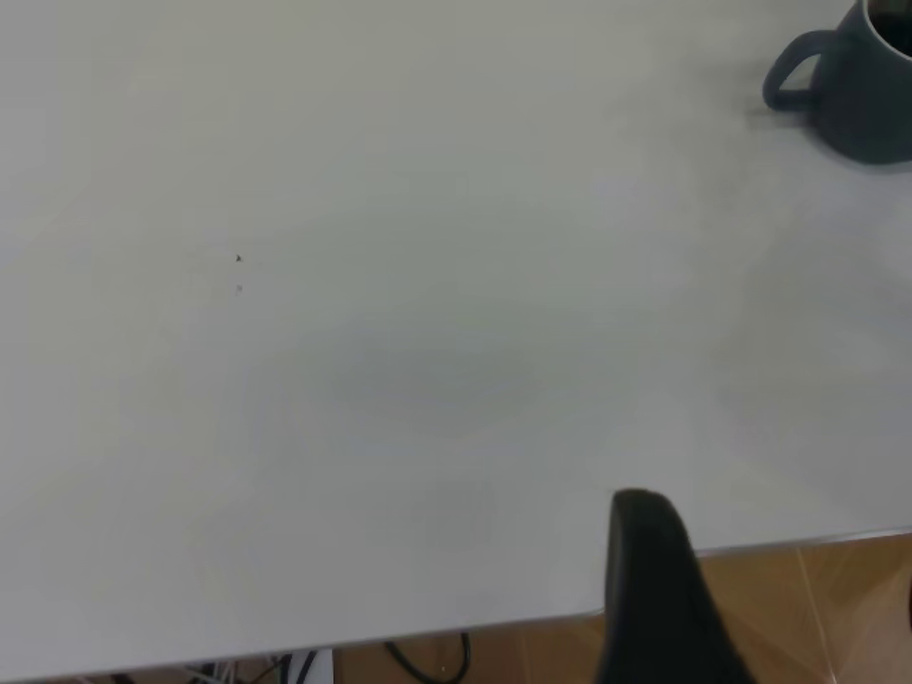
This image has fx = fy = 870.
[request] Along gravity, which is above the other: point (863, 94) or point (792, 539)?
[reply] Point (863, 94).
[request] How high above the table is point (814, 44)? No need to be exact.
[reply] 7 cm.
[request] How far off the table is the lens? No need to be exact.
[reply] 48 cm.
